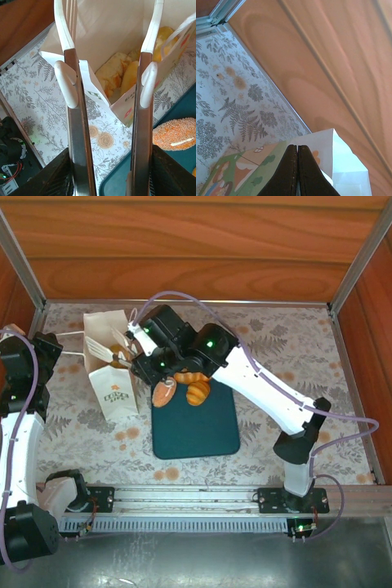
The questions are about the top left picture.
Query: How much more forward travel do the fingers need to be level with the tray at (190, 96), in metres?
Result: 0.271 m.
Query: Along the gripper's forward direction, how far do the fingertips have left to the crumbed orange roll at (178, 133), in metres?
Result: 0.183 m.
